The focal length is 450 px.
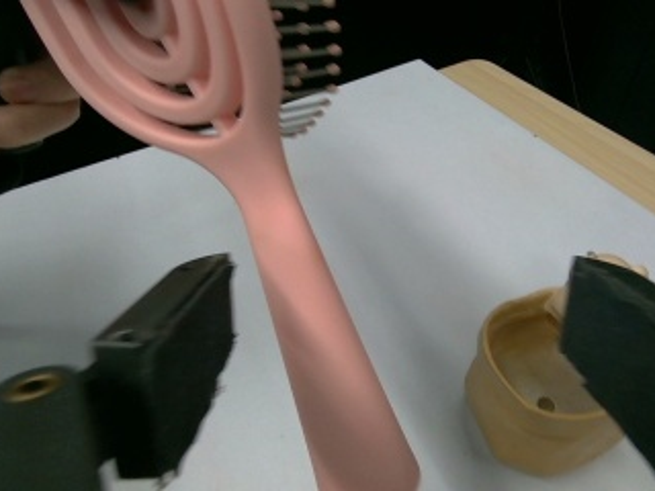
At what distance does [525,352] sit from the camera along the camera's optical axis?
238 millimetres

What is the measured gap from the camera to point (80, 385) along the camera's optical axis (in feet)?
0.205

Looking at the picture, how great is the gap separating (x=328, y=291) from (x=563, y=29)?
1.394m

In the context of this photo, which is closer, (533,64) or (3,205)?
(3,205)

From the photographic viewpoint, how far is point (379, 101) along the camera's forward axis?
0.496 metres

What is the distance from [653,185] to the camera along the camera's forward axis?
38.6 cm

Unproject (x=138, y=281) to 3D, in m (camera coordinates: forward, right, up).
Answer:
(0.354, -0.146, -0.028)

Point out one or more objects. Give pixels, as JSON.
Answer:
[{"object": "small beige holder", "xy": [525, 393]}]

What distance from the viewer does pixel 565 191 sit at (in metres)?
0.369

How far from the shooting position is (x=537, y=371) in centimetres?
23.7

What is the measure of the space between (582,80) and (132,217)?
132.0 centimetres

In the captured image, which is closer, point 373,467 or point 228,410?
point 373,467

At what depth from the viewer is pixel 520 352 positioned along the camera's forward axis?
9.38 inches

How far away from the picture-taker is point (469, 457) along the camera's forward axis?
240 millimetres

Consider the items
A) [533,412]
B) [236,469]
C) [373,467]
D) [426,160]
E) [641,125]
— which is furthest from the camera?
[641,125]

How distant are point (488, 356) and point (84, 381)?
0.171 metres

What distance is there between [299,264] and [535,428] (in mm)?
138

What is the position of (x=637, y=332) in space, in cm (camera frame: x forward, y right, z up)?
(7.2, 5.2, -1.5)
